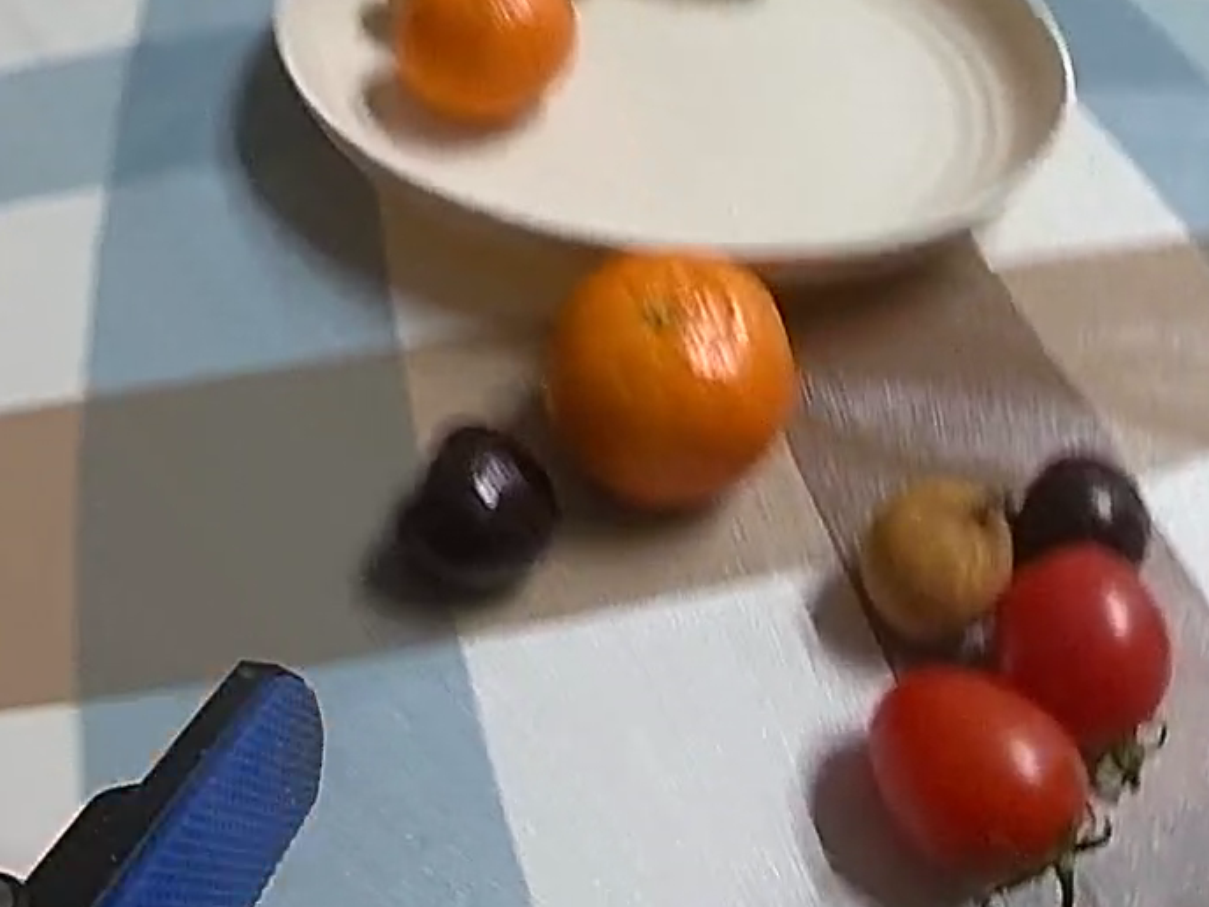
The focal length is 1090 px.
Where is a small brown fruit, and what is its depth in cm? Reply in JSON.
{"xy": [937, 547], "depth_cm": 16.4}
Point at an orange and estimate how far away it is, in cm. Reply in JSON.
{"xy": [673, 364], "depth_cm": 16.5}
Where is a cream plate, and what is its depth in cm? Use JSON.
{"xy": [860, 102], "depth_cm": 27.7}
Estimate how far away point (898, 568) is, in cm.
16.6
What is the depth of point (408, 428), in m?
0.189
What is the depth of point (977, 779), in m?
0.137
